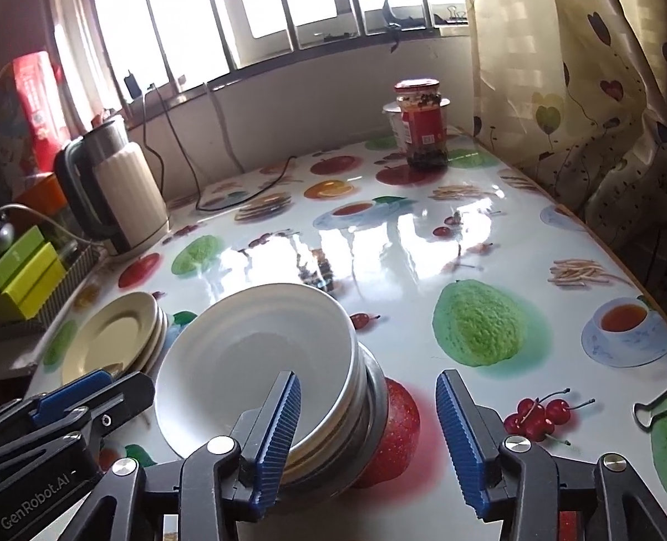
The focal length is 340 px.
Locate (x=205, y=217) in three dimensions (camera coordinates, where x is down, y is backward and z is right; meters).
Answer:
(-0.094, -0.571, -0.228)

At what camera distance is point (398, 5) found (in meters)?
0.583

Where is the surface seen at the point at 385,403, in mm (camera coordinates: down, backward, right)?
(74, -178, 28)

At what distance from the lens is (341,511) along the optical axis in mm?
164

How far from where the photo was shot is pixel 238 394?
0.543ft

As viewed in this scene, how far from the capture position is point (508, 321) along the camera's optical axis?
23.9 centimetres

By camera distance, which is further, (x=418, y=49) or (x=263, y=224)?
(x=418, y=49)

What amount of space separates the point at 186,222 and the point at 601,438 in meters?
0.651

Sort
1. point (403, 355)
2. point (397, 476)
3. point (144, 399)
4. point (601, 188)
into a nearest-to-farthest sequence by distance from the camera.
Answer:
point (144, 399), point (397, 476), point (403, 355), point (601, 188)

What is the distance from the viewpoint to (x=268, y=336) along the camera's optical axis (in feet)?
0.607

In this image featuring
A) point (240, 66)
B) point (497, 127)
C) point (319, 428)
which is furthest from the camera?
point (240, 66)

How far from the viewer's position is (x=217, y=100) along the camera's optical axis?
2.128 feet

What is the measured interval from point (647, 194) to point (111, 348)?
80.8 centimetres

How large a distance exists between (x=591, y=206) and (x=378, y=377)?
529 millimetres

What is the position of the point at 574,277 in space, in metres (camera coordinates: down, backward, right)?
(0.003, -0.250, 0.215)

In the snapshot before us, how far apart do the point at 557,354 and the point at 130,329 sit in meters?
0.405

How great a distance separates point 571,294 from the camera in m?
0.238

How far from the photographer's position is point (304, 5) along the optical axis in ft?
1.999

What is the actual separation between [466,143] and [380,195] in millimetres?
243

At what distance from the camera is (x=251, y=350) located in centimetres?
18.2

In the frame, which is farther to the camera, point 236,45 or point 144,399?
point 236,45

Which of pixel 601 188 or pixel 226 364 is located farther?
pixel 601 188

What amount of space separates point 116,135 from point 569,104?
2.548 feet
